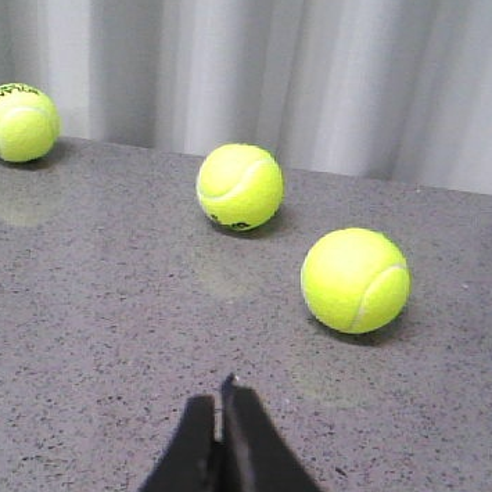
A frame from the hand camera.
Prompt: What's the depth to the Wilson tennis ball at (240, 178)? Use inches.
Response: Roughly 19.8 inches from the viewpoint.

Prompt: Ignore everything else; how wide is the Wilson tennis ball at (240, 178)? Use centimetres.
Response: My estimate is 6.4 centimetres.

